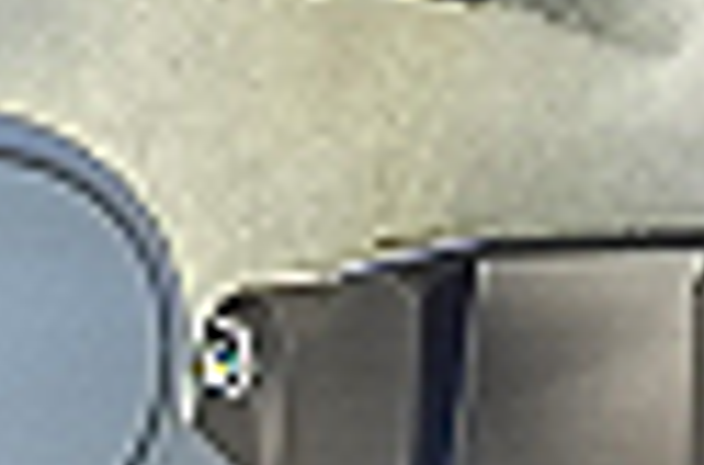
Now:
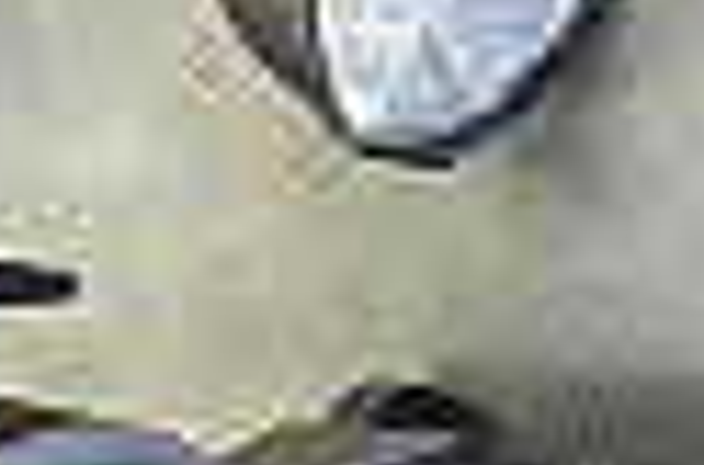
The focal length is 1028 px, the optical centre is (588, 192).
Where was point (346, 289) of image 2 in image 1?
[368, 174]
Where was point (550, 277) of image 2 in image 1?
[569, 131]
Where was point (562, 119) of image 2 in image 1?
out of view
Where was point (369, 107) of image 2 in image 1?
out of view
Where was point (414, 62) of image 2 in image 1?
out of view
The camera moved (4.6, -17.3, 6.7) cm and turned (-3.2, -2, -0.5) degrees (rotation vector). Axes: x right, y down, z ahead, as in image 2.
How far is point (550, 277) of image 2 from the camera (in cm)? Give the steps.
Match in image 1: (569, 131)
Lens distortion: small
Corrected for the turn = (569, 131) rotated by (3.2, 2, 0.5) degrees = (606, 73)
Parallax in y = 73 - 277 = -204 px
Pixels from centre = 73 - 192 = -119 px
Depth = (focal length * move down - pixels from centre * move ahead) / parallax = (1028 * (-17.3) - (-119) * 6.7) / (-204) = (-17784.4 - (-797.3)) / (-204) = -16987.1 / (-204) = 83.3 cm
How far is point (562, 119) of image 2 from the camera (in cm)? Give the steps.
Match in image 1: out of view, so can't triangulate
Estimated depth: about 81.0 cm
